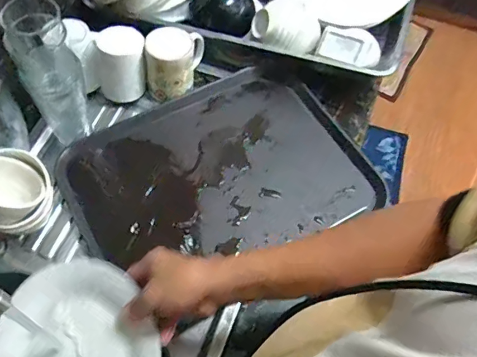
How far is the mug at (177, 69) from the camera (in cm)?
74.9
